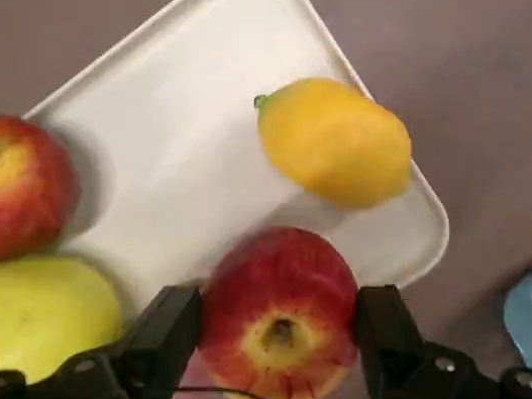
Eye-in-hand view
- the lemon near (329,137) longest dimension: 89mm
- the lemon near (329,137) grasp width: 55mm
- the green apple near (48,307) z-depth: 197mm
